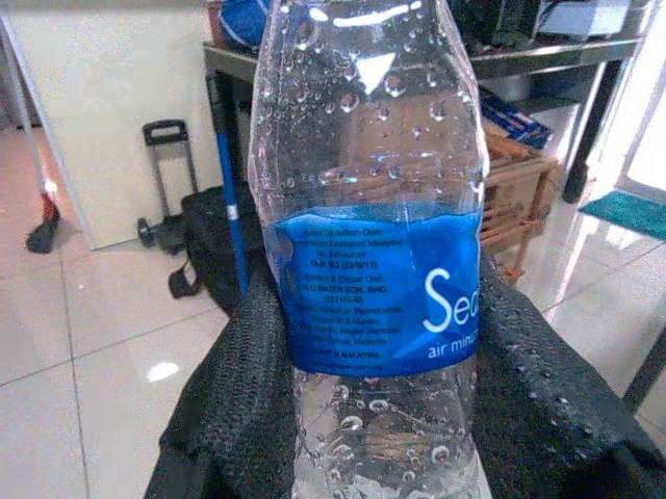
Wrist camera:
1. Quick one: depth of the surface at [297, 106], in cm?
7.5 cm.
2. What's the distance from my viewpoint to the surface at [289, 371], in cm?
7.7 cm or so.
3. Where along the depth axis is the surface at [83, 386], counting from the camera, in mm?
About 1001 mm from the camera.
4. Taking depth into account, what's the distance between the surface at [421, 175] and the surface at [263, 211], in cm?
It's about 2.9 cm.
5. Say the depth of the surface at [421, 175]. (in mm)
Estimated at 69 mm.
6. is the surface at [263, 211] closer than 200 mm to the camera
yes
